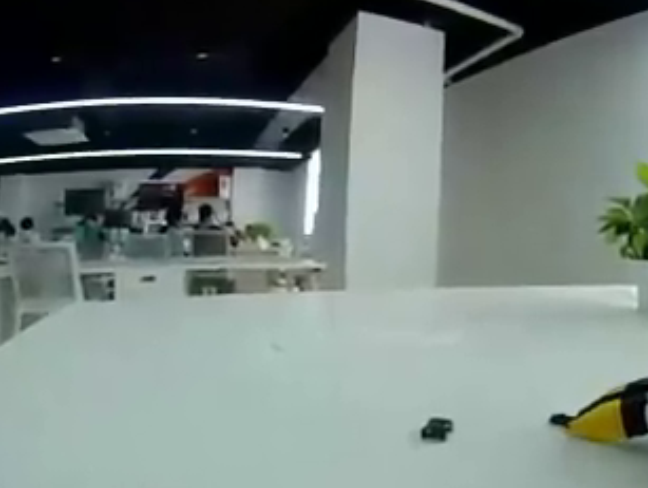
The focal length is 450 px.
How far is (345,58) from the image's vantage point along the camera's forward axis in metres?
3.460

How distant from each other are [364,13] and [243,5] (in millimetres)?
974

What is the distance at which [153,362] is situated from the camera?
0.497 metres

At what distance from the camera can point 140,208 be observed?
5111 millimetres

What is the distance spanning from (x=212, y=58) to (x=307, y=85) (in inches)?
40.37

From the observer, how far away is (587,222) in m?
2.592

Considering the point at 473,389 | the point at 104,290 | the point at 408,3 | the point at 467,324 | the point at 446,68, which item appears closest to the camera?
the point at 473,389

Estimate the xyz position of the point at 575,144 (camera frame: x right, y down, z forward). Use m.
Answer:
(1.687, -0.738, 2.703)

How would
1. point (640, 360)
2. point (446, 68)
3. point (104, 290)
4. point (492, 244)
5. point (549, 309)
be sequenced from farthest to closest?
point (446, 68) → point (492, 244) → point (104, 290) → point (549, 309) → point (640, 360)

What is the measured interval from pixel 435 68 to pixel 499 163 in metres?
0.946

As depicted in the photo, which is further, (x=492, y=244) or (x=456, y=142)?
(x=456, y=142)

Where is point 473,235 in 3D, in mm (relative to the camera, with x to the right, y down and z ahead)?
(1282, -87, 3722)

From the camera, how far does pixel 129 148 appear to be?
17.856 feet

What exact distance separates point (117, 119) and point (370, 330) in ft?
17.850

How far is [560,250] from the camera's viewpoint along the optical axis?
2.806 meters

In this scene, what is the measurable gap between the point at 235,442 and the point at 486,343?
1.407ft

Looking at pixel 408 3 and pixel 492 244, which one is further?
pixel 492 244

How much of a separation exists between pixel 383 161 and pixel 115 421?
317.9cm

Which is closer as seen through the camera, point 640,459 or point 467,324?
point 640,459

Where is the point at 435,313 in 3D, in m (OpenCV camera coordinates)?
(0.215, 0.134, 0.841)

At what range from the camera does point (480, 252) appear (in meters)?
3.639

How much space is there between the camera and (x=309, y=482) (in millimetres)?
251

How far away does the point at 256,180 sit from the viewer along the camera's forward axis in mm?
5643
